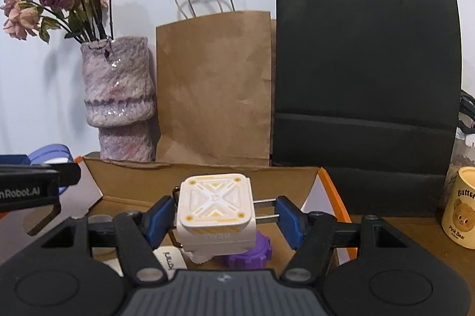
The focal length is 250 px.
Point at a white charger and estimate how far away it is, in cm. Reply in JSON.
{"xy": [216, 208], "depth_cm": 12.3}
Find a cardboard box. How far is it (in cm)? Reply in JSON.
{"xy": [139, 181], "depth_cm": 32.2}
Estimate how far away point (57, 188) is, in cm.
12.1
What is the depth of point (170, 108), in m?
0.42
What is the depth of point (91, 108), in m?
0.38
